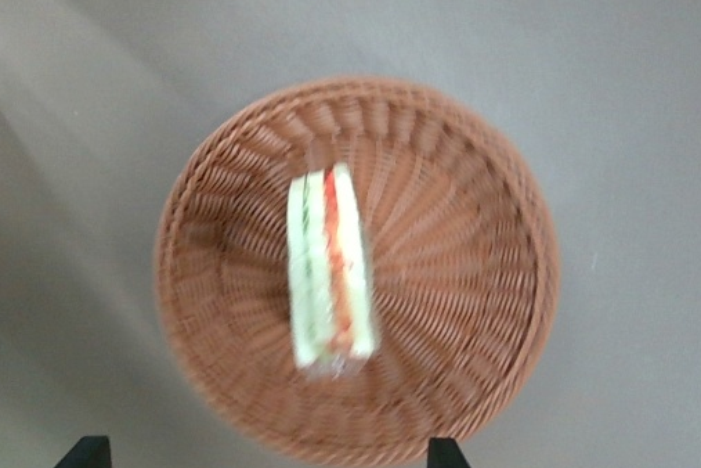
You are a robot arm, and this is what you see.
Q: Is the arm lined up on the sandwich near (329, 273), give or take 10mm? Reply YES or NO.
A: NO
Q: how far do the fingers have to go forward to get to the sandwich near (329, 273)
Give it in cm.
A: 18.9cm
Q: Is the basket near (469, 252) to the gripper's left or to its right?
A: right
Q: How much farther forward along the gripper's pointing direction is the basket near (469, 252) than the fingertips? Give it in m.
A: 0.259m
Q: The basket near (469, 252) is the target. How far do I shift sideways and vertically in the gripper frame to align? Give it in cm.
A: 13.4cm to the right; 2.5cm up
